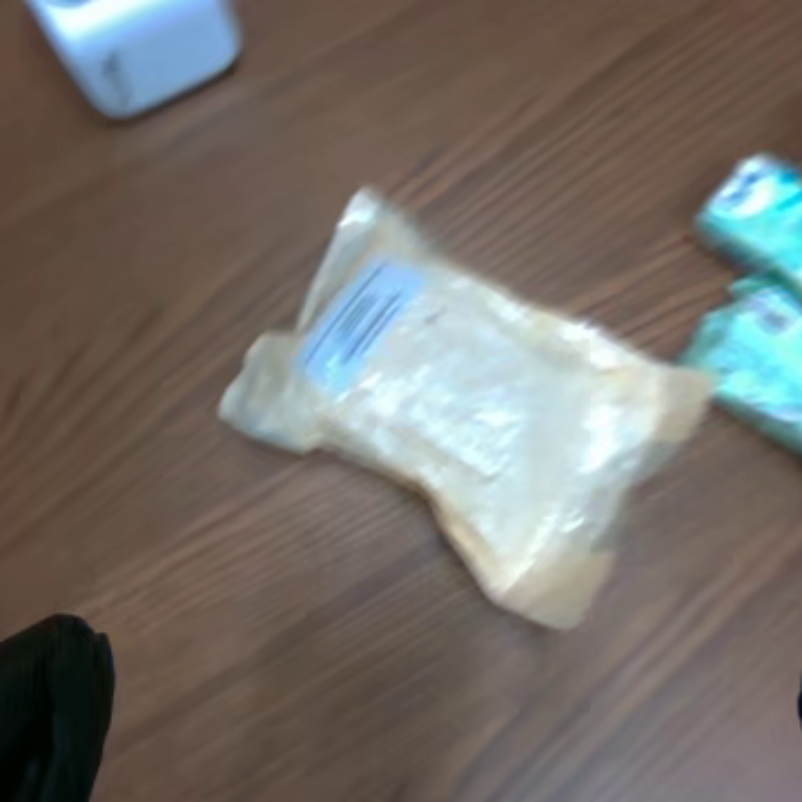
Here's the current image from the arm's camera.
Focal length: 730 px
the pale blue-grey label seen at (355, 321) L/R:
left
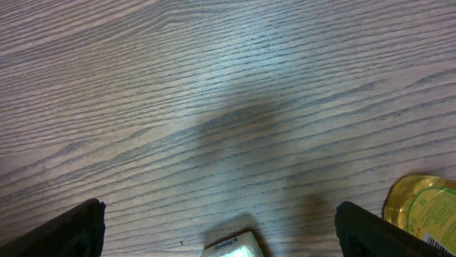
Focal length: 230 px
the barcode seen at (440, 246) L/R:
right
